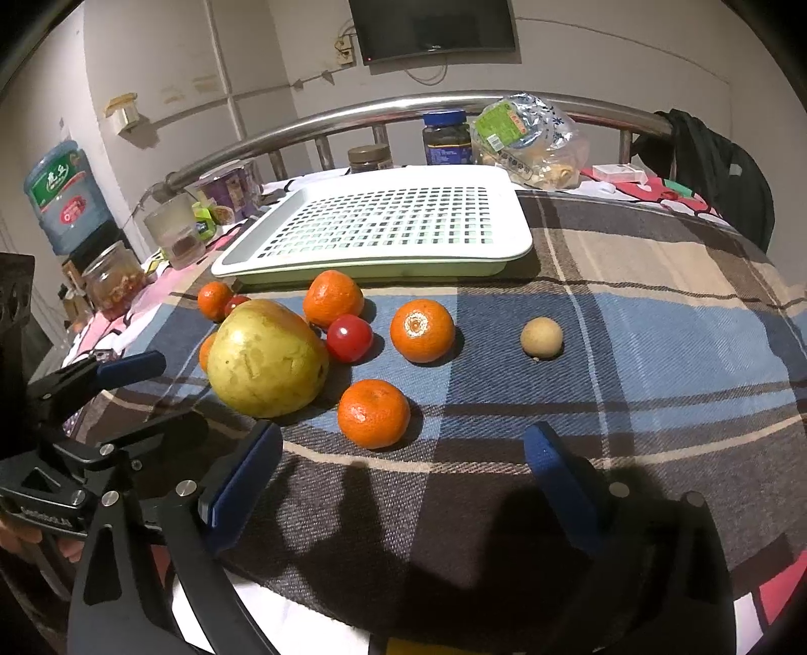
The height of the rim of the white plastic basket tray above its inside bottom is 27 millimeters.
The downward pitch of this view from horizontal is 43 degrees.
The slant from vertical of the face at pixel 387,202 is 89 degrees.
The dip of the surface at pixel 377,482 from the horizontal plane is 0 degrees.
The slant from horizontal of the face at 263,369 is 59 degrees.
